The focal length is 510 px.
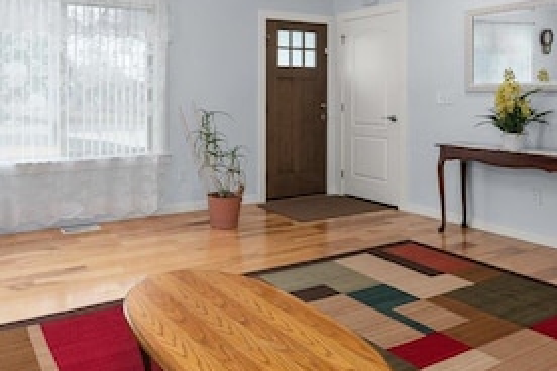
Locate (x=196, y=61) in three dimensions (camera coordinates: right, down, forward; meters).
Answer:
(-0.80, -1.20, 4.73)

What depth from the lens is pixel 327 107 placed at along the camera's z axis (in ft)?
19.2

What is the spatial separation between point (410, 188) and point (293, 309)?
11.5ft

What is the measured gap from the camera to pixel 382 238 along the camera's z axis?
430cm

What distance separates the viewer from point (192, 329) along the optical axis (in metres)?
1.75

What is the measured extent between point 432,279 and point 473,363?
0.98 m

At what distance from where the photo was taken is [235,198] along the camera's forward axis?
434cm

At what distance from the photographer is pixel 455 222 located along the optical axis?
4905mm

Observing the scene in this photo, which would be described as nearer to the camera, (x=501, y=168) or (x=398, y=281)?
(x=398, y=281)

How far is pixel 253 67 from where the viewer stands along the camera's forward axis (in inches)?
202

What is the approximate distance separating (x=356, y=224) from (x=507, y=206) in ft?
3.75

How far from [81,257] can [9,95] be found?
1.40m

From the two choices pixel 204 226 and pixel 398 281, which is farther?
pixel 204 226

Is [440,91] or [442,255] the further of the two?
[440,91]

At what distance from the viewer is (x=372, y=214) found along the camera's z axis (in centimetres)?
508

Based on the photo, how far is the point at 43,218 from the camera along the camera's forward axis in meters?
4.02

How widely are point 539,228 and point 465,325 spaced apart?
1848 mm

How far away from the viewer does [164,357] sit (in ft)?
5.15

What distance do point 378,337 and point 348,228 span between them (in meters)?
1.95

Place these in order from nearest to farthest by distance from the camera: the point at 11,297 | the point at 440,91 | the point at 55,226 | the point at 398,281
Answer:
the point at 11,297
the point at 398,281
the point at 55,226
the point at 440,91

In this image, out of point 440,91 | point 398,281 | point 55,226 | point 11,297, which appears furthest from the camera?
point 440,91

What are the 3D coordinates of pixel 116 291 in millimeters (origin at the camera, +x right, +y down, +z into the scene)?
(-954, 595, 2952)

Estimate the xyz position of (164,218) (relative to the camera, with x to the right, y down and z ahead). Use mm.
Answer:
(-1058, 282, 4600)
